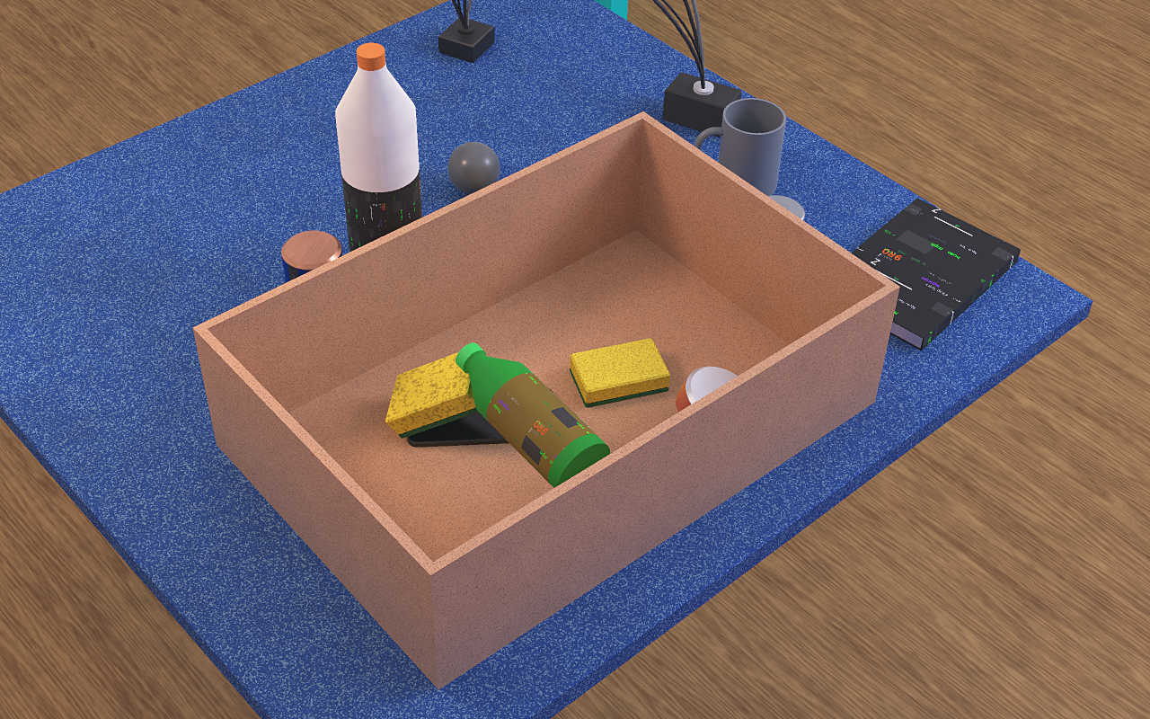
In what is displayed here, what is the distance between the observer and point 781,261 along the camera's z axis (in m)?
1.745

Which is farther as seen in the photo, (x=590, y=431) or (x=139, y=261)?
(x=139, y=261)

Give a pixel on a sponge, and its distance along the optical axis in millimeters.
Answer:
(429, 397), 1640 millimeters

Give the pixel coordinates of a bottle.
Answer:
[530,416]

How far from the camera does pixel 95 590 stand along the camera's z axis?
2692 mm

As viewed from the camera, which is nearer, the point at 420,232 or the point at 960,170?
the point at 420,232

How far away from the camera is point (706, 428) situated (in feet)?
4.982

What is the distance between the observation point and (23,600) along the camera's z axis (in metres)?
2.674

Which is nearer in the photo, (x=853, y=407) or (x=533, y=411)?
(x=533, y=411)

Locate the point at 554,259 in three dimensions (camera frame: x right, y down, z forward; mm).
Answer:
(-24, -120, 1871)

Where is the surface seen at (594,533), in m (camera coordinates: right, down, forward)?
(0.018, 0.165, 1.487)

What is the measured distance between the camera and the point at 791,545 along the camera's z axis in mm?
2794

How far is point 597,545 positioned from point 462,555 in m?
0.192

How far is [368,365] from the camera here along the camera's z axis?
1.753m

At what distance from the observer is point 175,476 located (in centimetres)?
164.2

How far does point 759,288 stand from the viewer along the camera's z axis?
1.799m

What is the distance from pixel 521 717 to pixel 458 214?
1.849 feet

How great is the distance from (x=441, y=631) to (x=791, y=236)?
0.603 m

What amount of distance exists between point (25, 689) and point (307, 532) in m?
1.224
